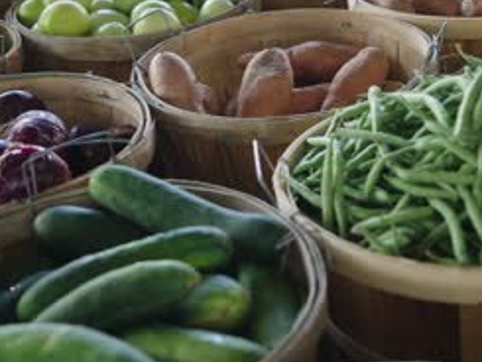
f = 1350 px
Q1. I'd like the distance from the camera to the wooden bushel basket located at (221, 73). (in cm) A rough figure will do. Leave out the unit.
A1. 190

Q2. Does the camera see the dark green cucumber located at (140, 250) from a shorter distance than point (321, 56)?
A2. Yes

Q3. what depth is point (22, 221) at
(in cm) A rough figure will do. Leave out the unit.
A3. 145

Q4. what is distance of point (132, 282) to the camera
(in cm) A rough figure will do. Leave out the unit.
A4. 130

